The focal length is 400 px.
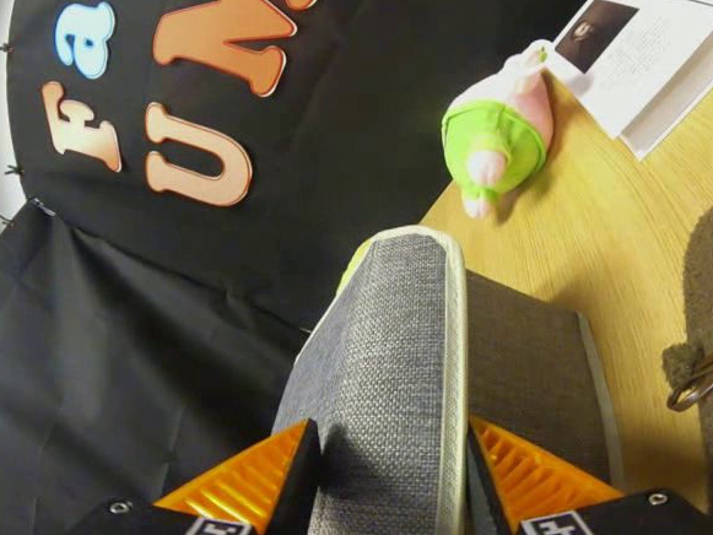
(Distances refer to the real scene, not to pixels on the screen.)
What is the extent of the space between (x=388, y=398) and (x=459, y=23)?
651mm

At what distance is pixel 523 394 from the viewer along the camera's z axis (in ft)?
0.58

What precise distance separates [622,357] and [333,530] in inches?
8.19

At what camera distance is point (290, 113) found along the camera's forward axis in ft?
2.35

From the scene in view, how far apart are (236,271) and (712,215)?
1.11 meters

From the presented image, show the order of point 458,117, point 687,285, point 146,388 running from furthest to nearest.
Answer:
point 146,388
point 458,117
point 687,285

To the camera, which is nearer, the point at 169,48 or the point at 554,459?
the point at 554,459

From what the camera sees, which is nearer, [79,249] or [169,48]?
[169,48]

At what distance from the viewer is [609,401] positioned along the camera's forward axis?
20.2 cm

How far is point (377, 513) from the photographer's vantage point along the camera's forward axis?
10.7 centimetres

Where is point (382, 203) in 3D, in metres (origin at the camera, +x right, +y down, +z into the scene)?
(0.054, -0.157, 0.844)

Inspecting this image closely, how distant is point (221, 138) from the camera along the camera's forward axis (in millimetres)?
788

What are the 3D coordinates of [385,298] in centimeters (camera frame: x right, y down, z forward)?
(1.2, 1.5, 17.1)

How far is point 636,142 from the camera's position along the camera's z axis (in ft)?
0.78

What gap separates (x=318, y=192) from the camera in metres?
0.86

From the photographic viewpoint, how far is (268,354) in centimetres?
110.5

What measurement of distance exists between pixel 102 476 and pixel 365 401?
1.16 metres

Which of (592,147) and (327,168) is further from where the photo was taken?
(327,168)

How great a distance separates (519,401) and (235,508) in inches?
5.54

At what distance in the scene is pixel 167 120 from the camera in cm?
77.3

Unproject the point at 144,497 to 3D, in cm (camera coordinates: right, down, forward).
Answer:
(-59.7, 72.0, 80.9)

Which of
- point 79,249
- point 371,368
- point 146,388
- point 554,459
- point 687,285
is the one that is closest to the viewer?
point 554,459

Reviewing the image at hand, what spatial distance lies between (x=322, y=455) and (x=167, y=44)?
84.9 centimetres
